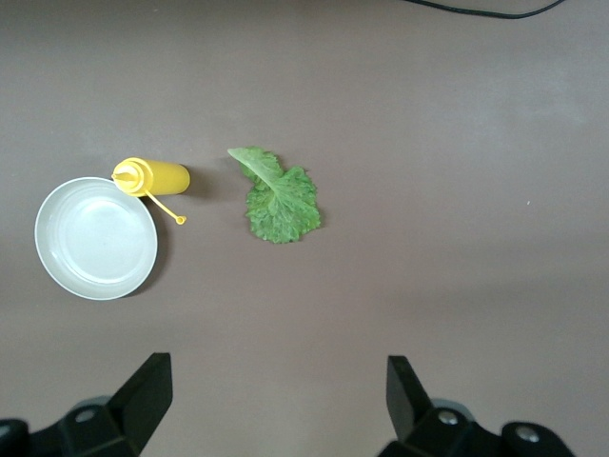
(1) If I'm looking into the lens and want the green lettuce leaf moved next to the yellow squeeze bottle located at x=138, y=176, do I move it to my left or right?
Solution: Right.
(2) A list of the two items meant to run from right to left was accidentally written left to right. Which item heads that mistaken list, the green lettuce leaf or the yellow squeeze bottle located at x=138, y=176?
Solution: The yellow squeeze bottle.
